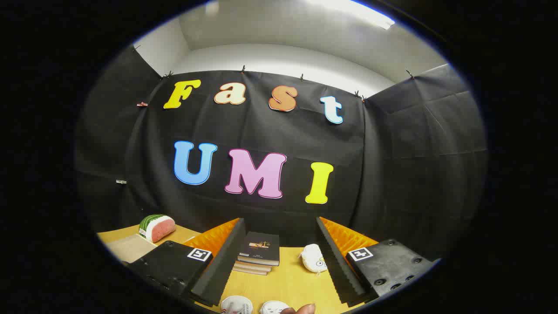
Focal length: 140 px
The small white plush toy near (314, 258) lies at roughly 44.7 cm from the camera.
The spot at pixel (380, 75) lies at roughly 137.7 cm from the camera.
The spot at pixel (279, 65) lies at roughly 107.7 cm from the camera.
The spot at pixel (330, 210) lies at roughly 90.2 cm from the camera.
